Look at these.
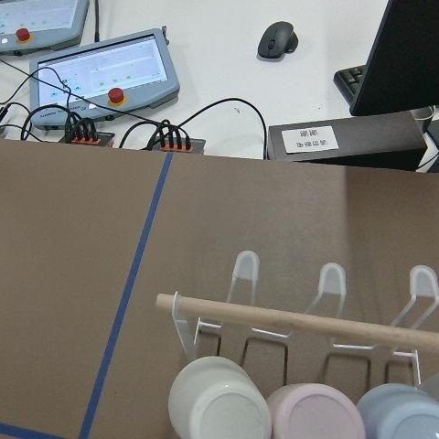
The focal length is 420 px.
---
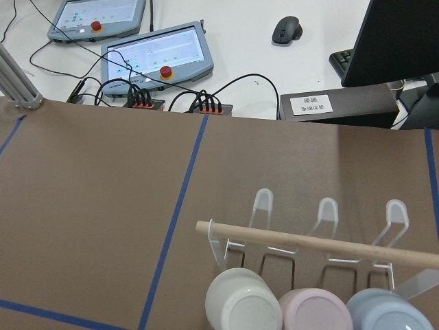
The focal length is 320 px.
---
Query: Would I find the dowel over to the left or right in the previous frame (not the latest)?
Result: right
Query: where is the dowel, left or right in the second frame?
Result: right
